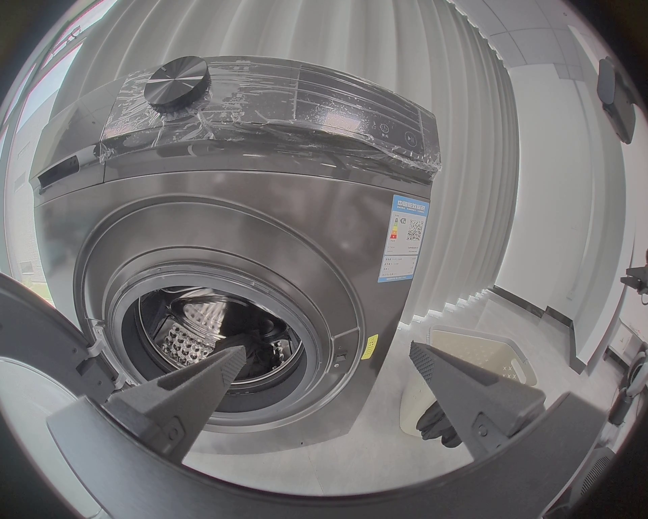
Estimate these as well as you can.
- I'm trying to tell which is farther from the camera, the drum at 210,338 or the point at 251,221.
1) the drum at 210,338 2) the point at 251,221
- 1
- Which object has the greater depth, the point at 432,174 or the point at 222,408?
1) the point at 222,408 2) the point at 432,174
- 1
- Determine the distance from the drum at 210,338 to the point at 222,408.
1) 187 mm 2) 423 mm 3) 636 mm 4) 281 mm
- 4
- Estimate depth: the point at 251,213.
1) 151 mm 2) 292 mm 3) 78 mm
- 1
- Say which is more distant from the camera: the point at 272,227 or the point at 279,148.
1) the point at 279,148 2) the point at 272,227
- 2
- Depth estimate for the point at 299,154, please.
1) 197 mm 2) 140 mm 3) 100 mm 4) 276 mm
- 2
